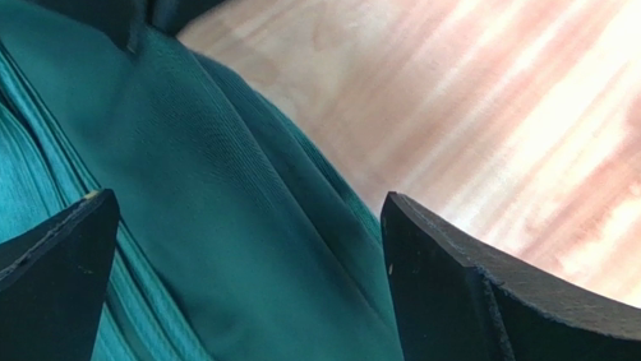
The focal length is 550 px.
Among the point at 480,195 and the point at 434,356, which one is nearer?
the point at 434,356

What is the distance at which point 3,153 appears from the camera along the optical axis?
17.5 centimetres

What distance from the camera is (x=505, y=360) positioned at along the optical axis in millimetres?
85

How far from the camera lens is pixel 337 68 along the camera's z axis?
0.196 meters

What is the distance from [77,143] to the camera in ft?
0.590

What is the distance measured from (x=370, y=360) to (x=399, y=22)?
119 mm

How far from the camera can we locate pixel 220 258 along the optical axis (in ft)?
0.623

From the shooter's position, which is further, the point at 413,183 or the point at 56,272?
the point at 413,183

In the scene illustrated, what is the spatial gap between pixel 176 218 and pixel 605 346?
14.8 centimetres

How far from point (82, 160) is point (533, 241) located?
0.162 meters

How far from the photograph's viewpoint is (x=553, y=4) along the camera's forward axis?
8.18 inches

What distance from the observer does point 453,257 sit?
0.105 metres

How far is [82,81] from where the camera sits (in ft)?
0.583

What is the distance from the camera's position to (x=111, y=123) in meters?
0.181

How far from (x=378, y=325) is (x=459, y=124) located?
77 mm

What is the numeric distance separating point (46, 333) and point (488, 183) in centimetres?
15.7

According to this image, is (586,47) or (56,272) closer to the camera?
(56,272)

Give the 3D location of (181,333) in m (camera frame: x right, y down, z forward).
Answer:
(-0.048, 0.052, 0.188)

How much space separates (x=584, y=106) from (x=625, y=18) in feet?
0.120

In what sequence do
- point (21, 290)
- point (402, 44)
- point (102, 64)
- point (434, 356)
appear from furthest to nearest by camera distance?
point (402, 44), point (102, 64), point (434, 356), point (21, 290)

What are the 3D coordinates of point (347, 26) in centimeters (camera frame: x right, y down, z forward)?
(0.9, -5.5, 19.6)

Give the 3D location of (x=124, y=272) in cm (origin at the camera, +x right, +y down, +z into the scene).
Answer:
(-6.7, 3.1, 18.4)

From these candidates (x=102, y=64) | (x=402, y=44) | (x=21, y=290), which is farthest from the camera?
(x=402, y=44)
